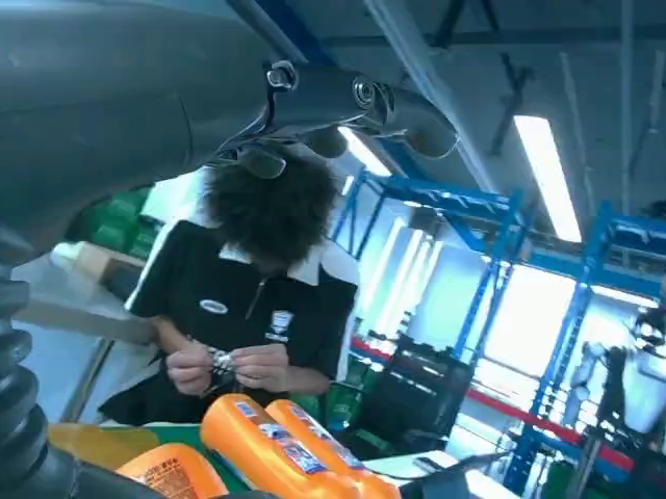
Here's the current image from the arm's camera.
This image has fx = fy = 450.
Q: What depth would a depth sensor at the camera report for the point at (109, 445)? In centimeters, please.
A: 51.4 cm
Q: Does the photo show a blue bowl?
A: No
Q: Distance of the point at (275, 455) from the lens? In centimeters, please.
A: 52.1 cm
